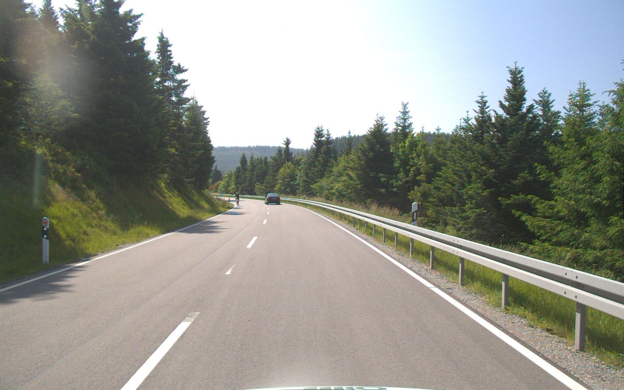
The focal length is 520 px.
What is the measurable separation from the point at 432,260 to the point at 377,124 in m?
41.5

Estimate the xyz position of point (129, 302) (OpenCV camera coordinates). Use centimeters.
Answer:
(-269, 151, 753)

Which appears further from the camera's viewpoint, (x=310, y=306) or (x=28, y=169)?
(x=28, y=169)

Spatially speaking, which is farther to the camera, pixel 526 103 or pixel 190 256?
pixel 526 103

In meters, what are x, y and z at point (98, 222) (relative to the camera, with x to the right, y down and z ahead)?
(-8.68, 1.17, 20.83)

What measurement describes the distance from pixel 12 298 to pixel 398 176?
1708 inches

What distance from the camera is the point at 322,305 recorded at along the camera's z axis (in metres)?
7.28

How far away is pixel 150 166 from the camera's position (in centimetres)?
3013

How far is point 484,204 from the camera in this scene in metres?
27.6

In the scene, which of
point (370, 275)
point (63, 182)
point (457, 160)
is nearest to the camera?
point (370, 275)

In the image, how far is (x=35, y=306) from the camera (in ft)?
24.2

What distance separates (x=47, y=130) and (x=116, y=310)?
22.9m

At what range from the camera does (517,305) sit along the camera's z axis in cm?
731

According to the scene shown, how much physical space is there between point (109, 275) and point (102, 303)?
307 cm

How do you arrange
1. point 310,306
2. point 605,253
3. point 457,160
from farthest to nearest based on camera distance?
point 457,160
point 605,253
point 310,306

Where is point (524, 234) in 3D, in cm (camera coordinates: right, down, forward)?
(1020, 201, 2583)

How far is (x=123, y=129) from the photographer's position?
29.2 m

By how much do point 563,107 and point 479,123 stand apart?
8970mm

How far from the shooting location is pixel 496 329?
19.8 ft

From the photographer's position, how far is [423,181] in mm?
44976

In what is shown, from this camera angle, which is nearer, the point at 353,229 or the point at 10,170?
the point at 10,170

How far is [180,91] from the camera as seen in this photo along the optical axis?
4875 cm

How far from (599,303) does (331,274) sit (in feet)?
18.2
